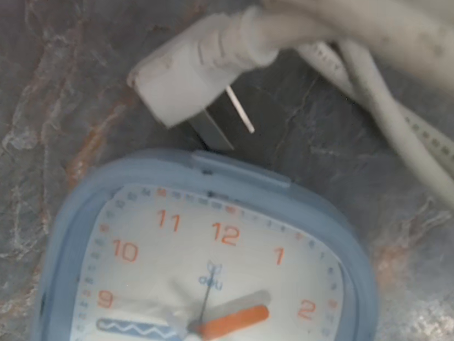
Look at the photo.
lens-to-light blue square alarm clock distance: 106 millimetres
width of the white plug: 17 millimetres
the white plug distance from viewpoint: 90 millimetres
